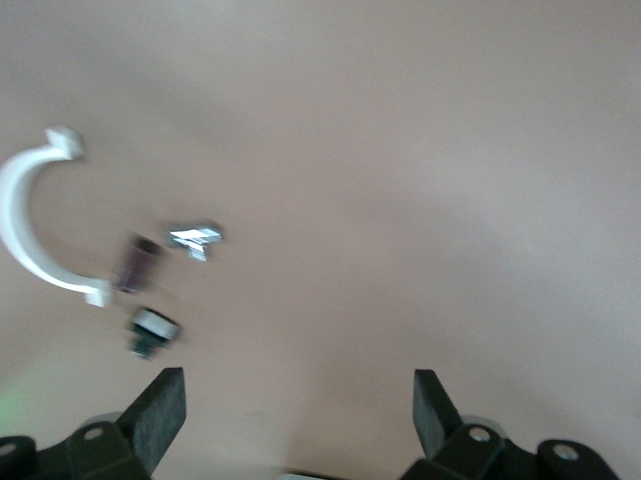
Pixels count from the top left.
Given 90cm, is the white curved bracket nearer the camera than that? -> yes
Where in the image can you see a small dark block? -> [134, 261]
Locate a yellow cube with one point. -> no yellow cube visible
